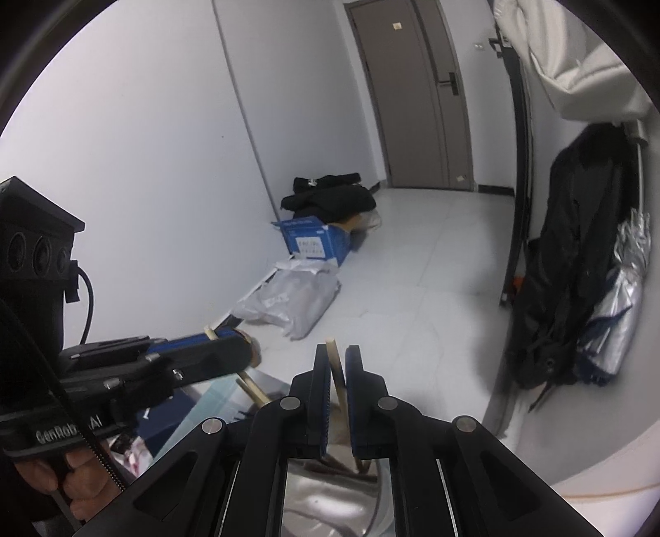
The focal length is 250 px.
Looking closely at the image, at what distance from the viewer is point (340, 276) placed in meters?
1.333

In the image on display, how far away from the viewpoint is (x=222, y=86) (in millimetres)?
840

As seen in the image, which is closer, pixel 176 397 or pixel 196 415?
pixel 196 415

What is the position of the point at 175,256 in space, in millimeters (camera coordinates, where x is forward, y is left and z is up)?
(883, 663, 127)

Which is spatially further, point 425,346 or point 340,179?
point 340,179

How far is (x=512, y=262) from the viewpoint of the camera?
76.2cm

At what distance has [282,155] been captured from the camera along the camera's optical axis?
4.201 feet

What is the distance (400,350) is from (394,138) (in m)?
1.999

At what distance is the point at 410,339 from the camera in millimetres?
909

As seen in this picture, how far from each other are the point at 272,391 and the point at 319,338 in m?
0.659

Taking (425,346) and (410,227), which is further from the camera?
(410,227)

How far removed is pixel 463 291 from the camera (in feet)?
3.386

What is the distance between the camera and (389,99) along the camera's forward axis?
5.876 feet

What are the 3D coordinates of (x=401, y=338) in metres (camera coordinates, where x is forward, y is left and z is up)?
(0.922, -0.239, -0.191)

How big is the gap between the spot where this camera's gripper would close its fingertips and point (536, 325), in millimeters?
340

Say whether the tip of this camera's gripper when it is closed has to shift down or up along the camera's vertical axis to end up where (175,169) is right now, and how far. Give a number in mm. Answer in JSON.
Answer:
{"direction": "up", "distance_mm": 513}

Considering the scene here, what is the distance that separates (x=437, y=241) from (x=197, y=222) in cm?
126.5

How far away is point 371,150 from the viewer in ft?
7.048

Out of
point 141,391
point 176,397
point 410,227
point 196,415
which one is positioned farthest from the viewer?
point 410,227

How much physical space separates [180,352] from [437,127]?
92.60 inches

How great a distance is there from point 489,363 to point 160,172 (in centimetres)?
140.4

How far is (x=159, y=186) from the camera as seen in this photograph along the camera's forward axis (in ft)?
2.490

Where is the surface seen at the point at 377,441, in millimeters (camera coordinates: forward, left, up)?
(69, -12, -48)

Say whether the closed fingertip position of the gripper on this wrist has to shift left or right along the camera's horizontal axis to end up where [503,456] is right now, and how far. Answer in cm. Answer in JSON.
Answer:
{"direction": "right", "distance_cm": 4.9}

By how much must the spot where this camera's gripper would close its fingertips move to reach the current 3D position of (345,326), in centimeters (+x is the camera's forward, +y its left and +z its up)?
(91.0, -3.1, -12.0)

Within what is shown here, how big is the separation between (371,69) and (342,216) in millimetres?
1653

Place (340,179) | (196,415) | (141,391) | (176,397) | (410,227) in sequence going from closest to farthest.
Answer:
(141,391) < (196,415) < (176,397) < (340,179) < (410,227)
